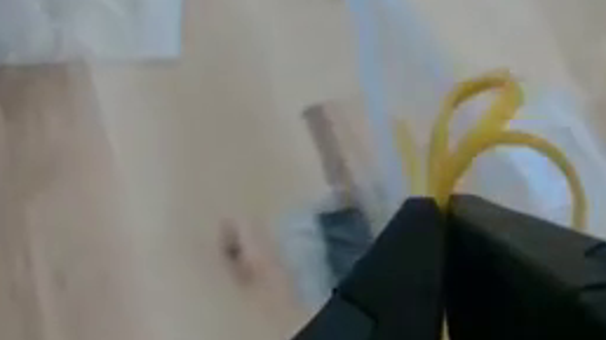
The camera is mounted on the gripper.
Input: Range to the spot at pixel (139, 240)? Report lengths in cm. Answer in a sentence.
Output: The camera sees the spot at pixel (139, 240) at a depth of 34.3 cm.
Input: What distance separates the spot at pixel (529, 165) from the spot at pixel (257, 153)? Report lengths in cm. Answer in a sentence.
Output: The Euclidean distance from the spot at pixel (529, 165) to the spot at pixel (257, 153) measures 12.7 cm.
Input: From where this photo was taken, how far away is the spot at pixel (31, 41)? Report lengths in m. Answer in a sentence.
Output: The spot at pixel (31, 41) has a depth from the camera of 0.379 m.
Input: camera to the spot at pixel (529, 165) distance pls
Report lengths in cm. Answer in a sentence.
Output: Along the camera's viewing axis, the spot at pixel (529, 165) is 34.9 cm out.
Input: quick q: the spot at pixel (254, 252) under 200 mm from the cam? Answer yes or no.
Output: no
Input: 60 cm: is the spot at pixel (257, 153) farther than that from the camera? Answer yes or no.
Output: no
